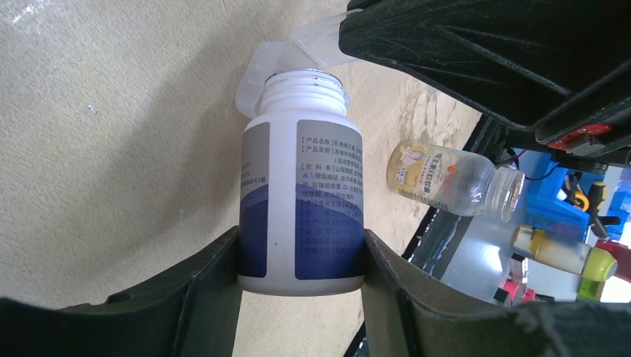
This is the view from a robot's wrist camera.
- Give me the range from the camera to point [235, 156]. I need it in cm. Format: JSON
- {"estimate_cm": 16.7}
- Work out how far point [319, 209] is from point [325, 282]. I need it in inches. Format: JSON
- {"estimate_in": 1.0}
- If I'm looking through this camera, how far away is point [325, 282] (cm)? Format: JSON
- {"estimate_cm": 10.8}
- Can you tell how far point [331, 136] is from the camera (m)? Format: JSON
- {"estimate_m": 0.118}
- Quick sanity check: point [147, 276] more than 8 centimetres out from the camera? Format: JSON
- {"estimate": true}
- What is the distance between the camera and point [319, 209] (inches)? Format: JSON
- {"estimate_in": 4.4}
